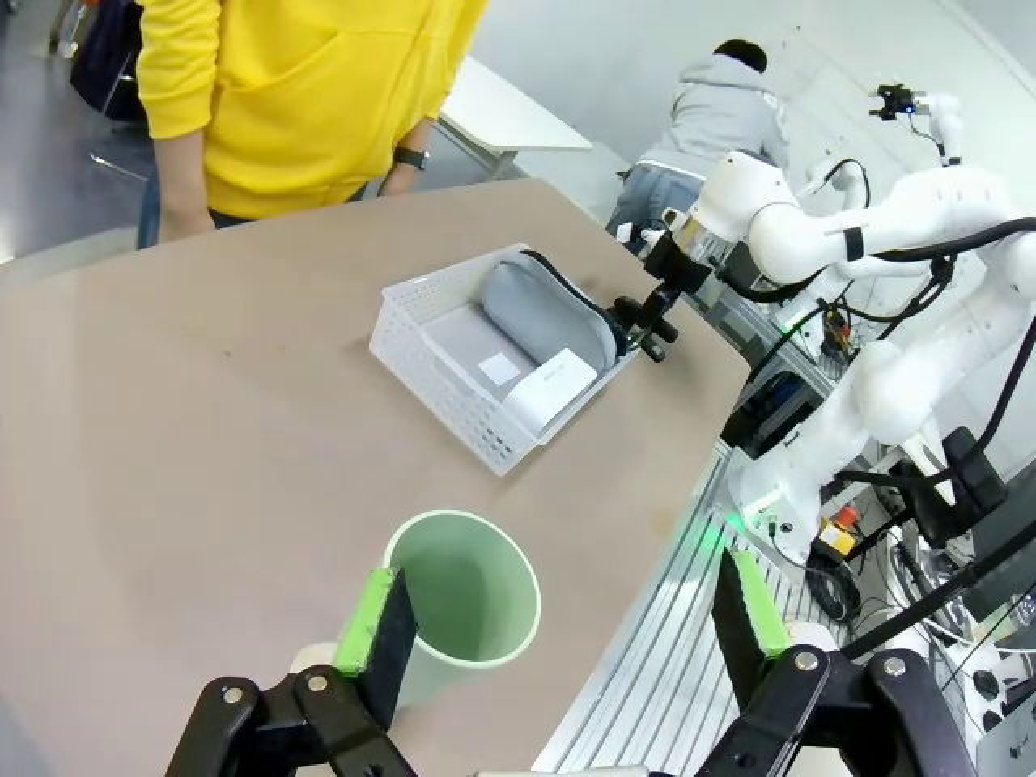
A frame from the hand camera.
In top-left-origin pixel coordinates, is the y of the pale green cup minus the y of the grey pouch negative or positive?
positive
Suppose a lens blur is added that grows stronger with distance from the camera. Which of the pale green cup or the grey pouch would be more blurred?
the grey pouch
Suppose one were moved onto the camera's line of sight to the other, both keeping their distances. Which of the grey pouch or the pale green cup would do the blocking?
the pale green cup
